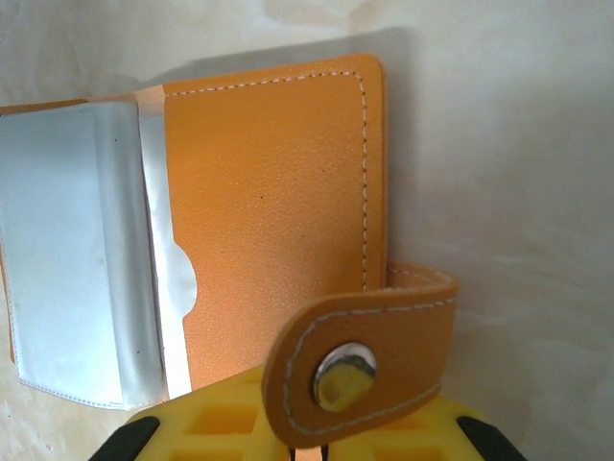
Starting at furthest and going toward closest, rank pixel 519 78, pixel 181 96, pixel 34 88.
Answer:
pixel 34 88, pixel 181 96, pixel 519 78

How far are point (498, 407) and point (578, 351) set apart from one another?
0.064 feet

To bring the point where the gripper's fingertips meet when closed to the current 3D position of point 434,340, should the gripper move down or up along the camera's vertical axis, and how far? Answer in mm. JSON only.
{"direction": "up", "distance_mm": 18}

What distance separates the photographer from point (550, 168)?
0.065m

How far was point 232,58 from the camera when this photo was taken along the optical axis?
9.5 cm

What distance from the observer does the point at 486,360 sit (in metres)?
0.076

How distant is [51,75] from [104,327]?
9.4cm

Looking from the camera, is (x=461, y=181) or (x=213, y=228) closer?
(x=461, y=181)

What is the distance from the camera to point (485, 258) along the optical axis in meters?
0.073

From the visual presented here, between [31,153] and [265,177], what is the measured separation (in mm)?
86

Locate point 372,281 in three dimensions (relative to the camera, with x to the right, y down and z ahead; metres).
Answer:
(0.013, 0.010, 0.077)

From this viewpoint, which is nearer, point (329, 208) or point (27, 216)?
point (329, 208)

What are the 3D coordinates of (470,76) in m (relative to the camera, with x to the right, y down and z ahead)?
(0.030, -0.029, 0.069)

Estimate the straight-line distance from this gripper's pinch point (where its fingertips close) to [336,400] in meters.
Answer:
0.042

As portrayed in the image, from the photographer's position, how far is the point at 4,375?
0.205 m

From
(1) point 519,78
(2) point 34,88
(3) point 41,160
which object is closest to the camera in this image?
(1) point 519,78

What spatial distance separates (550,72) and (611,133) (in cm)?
1.4

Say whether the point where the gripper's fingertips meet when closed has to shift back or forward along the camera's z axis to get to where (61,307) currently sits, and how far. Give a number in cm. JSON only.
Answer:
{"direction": "forward", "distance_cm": 3.3}

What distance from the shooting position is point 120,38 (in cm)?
11.4

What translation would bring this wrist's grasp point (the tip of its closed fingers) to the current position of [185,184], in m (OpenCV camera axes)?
(-0.032, -0.048, 0.003)

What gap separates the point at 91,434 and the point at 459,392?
0.538 ft

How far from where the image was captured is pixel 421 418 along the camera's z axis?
0.210 feet

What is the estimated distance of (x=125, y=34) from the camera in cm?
11.3

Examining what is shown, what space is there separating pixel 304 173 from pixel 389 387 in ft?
0.147

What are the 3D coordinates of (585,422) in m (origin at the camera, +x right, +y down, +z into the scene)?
(0.051, 0.034, 0.069)

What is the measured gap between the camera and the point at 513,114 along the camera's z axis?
0.218ft

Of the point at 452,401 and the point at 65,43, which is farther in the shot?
the point at 65,43
